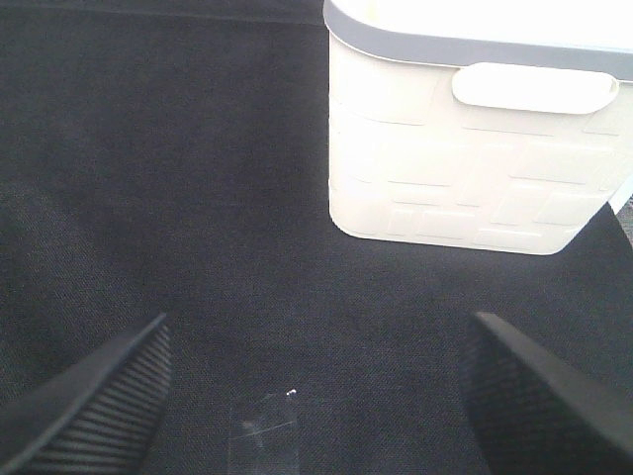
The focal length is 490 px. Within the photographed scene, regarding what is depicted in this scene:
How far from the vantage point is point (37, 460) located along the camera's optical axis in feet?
0.210

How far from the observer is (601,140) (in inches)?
12.70

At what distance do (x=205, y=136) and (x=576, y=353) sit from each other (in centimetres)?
39.5

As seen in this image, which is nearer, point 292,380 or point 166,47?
point 292,380

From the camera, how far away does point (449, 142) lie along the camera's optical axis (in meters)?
0.338

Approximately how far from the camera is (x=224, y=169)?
492 millimetres

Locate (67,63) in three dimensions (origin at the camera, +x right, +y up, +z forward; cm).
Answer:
(-28.9, 18.2, 58.0)

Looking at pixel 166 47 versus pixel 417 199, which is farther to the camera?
pixel 166 47

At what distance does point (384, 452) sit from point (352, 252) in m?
0.164

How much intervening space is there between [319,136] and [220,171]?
116 millimetres

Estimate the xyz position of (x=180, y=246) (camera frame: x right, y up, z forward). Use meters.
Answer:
(-0.118, -0.023, 0.431)

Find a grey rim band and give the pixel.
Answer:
(445, 45)

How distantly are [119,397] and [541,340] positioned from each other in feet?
1.247

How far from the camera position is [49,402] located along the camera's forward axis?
78mm

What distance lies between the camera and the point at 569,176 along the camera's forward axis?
356 mm

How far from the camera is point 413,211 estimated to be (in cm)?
40.8

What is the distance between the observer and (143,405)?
0.102 metres
